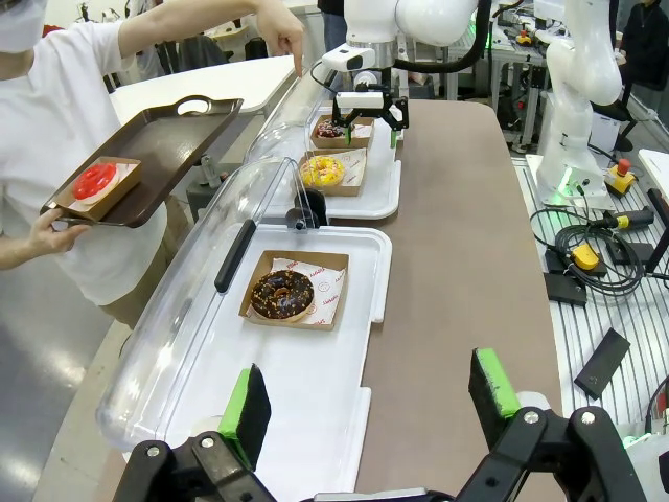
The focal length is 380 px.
* **distance camera to the surface at (116, 37):** 0.547 m.
* **the surface at (444, 189) depth from viewpoint:** 0.722 m.
* **closer to viewer the surface at (471, 234) vs the surface at (346, 304):** The surface at (346, 304).
